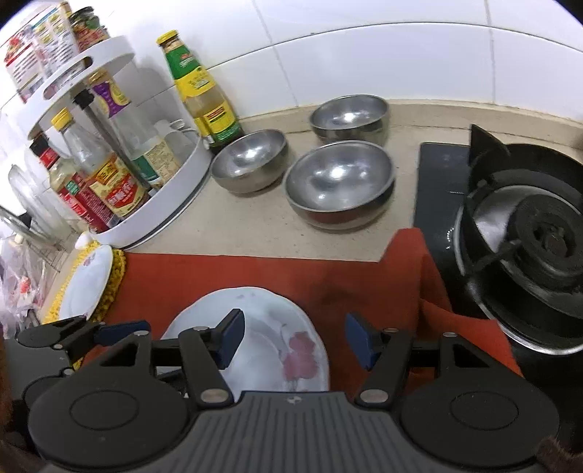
**What distance is point (x=169, y=285) from the camera at?**
Maybe 319 mm.

**From point (x=470, y=374), how far is point (x=391, y=132)?**
I'd say 391 mm.

**How much distance lies between point (x=223, y=91) and point (x=289, y=257), point to point?**
About 374 mm, straight-line.

**depth from camera for point (x=223, y=91)**
Its depth is about 440 mm.

**Which one's nearer, point (x=238, y=302) or point (x=298, y=219)?**
Should be point (x=238, y=302).

**Which is the more faraway one, point (x=470, y=374) or point (x=391, y=132)?**
I'd go with point (x=391, y=132).

**Please report the distance between the lens and point (x=289, y=257).**
Around 276 mm.

